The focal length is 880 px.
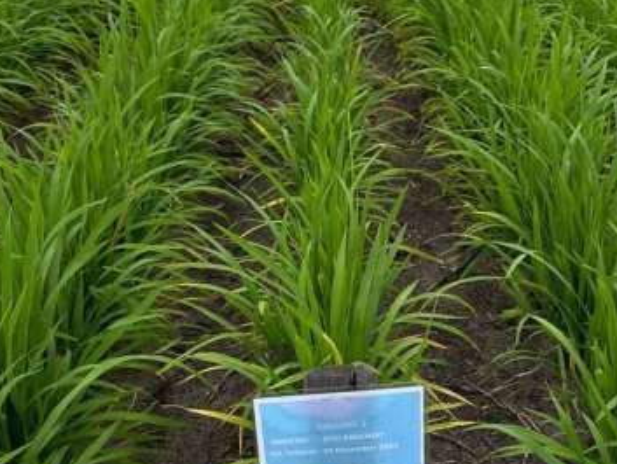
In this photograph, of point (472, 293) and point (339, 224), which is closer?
point (339, 224)

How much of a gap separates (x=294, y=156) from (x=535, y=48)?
811 mm

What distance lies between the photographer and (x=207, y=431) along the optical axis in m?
1.82

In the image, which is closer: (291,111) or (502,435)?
(502,435)

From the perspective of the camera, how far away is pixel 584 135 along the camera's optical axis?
2177 mm

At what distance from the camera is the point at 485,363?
1.94 metres

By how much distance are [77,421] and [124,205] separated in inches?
20.2

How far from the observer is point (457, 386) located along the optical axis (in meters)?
1.87

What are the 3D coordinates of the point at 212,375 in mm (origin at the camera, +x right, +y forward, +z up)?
(-209, 1978, -315)

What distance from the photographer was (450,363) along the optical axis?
1.94 meters

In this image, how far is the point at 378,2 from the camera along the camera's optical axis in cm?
444

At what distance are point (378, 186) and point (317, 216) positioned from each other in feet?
2.78

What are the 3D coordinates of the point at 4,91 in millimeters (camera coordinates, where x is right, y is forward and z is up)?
(-996, 2984, 462)

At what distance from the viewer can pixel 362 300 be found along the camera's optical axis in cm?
158

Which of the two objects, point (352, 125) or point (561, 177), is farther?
point (352, 125)

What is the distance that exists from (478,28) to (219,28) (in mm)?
944

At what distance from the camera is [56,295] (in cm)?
165

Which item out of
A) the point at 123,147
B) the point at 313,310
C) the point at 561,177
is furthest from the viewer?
the point at 123,147

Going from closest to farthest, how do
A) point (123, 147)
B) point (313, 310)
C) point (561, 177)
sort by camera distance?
point (313, 310)
point (561, 177)
point (123, 147)

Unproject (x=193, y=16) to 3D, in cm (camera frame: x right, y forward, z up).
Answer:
(-42, 326, 79)

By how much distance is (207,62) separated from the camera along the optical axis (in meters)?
2.94

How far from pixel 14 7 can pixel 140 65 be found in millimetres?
892

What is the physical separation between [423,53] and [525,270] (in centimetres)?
170
